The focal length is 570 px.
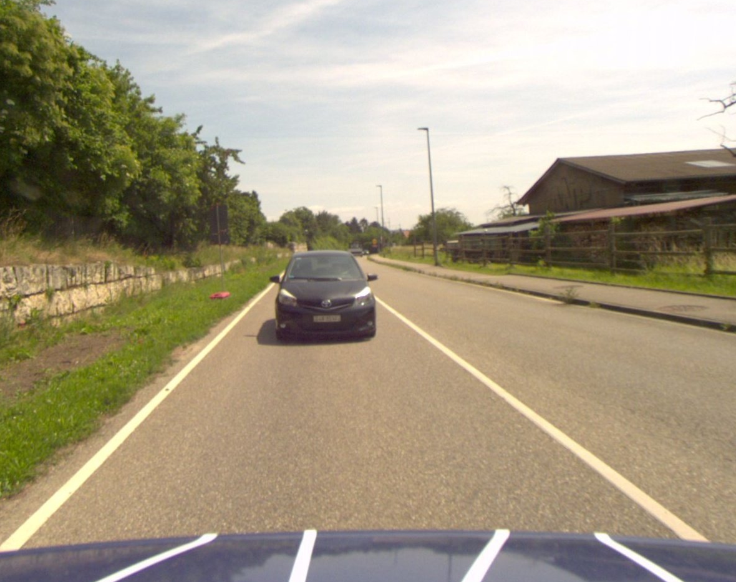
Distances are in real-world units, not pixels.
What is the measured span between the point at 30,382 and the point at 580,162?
3723 centimetres

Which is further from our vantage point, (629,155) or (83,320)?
(629,155)

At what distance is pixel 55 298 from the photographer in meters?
10.8

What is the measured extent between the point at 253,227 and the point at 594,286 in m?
42.0

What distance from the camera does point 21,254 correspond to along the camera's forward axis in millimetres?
10347

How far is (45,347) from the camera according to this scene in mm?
9411

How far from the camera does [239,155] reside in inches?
1008

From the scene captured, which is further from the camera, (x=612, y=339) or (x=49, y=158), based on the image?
(x=49, y=158)

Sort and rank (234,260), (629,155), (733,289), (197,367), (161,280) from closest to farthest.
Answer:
(197,367) → (733,289) → (161,280) → (234,260) → (629,155)

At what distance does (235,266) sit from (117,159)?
19.4 metres

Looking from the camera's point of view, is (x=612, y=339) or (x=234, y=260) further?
(x=234, y=260)

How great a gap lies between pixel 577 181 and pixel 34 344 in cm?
3630

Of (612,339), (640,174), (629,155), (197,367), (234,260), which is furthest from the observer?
(629,155)

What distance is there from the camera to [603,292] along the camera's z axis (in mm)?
15297

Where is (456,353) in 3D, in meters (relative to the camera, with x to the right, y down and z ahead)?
(1.27, 0.92, 8.86)

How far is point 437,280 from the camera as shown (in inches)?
976

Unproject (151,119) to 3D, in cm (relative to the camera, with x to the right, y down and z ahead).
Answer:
(-797, -623, 1952)

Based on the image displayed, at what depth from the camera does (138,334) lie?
11271mm

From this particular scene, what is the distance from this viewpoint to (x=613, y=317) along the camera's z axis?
1215 cm

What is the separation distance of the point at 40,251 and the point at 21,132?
2704mm

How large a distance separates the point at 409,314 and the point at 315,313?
4865 mm

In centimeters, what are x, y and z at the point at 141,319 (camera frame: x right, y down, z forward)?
(-520, 65, 1248)

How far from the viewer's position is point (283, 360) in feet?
27.5
